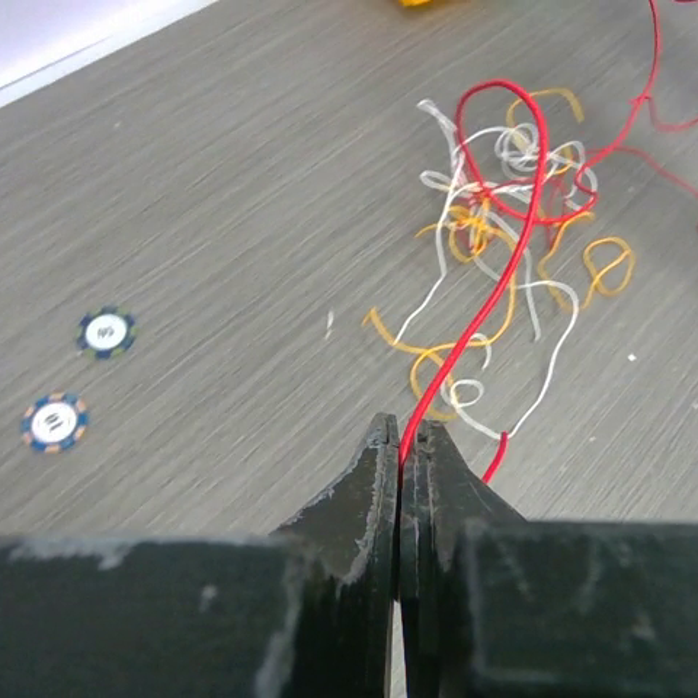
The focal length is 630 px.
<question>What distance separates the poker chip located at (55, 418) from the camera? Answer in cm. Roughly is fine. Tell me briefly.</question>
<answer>In camera coordinates, the poker chip located at (55, 418) has a depth of 42 centimeters.</answer>
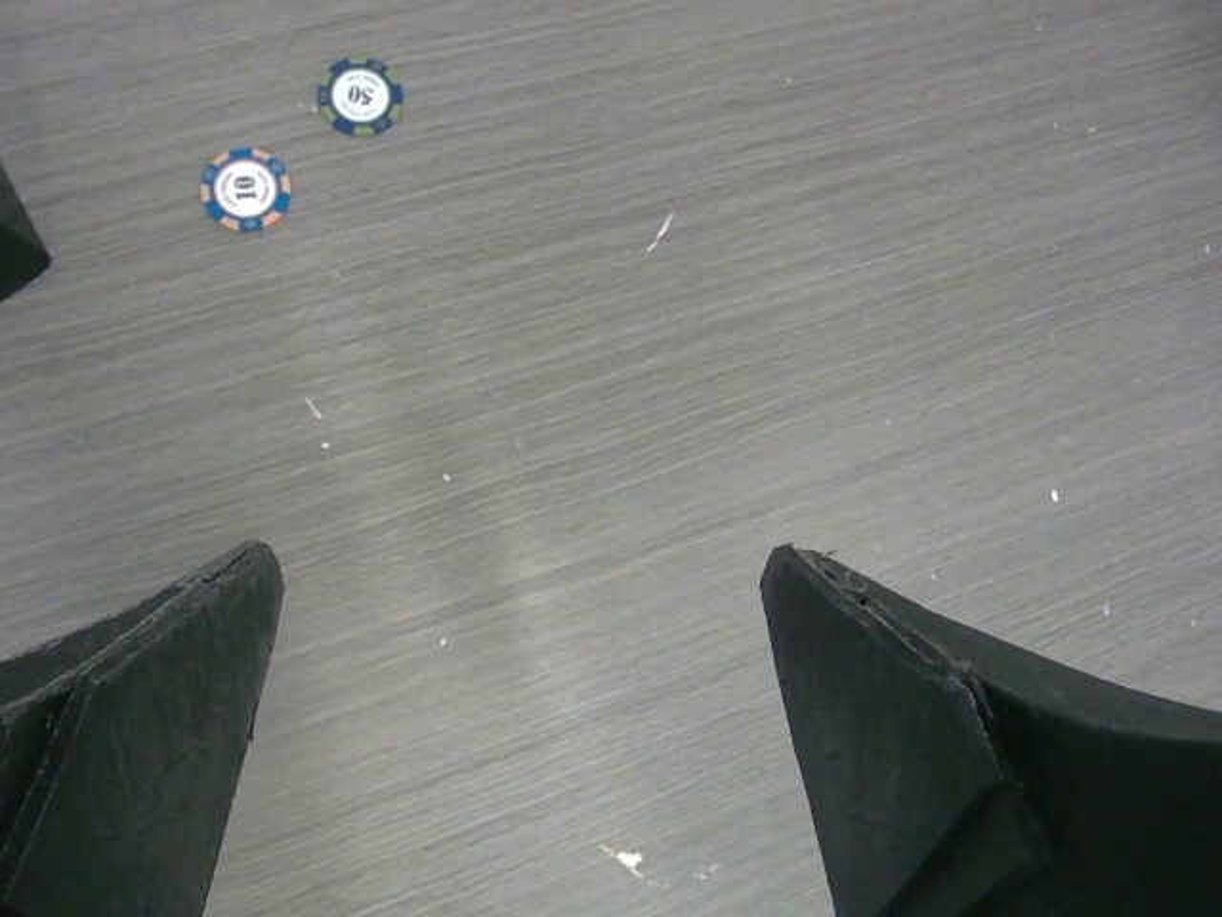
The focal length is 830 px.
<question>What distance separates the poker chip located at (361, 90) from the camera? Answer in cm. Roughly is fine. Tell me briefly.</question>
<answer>In camera coordinates, the poker chip located at (361, 90) has a depth of 40 centimeters.</answer>
